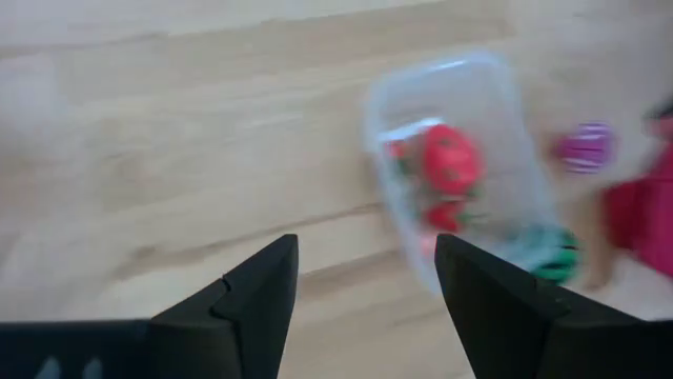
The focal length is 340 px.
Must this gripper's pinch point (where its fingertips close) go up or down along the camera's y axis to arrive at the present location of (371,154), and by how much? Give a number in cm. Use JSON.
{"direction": "up", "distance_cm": 5.6}

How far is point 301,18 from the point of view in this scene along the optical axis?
323mm

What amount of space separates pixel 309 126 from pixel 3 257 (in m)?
0.269

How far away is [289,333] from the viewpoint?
12.11 inches

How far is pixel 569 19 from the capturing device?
38.3cm

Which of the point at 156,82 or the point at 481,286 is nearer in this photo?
the point at 481,286

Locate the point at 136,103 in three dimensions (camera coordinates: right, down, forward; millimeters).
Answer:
(-175, -77, 292)

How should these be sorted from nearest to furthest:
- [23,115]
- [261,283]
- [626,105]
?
[261,283] → [23,115] → [626,105]

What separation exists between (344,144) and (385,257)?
0.115 meters

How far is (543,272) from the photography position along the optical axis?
0.302 metres

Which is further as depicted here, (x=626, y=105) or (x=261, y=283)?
(x=626, y=105)

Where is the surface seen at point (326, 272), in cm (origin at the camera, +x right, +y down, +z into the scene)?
(-1.2, 7.4, 31.6)

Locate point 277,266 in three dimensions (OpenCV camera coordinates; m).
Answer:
(-0.015, 0.018, 0.081)

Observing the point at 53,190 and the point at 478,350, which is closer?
the point at 478,350

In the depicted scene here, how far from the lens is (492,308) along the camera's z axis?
0.243ft

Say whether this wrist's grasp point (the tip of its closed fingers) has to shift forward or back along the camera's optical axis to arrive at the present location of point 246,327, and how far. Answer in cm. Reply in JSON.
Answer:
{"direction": "back", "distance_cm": 4.7}

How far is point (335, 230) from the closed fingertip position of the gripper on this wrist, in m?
0.211

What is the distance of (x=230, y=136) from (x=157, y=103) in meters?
0.068

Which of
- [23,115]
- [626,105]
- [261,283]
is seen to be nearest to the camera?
[261,283]

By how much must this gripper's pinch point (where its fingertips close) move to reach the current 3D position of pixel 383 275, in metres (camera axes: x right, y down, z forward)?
(0.032, 0.060, 0.217)

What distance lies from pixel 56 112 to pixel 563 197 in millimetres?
494

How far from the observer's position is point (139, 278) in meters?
0.286

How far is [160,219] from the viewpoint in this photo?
29.1cm

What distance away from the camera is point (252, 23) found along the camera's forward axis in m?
0.314

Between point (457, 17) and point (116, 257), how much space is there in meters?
0.399

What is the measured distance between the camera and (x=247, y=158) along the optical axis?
1.010 feet

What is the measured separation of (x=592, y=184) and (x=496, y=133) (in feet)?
0.432
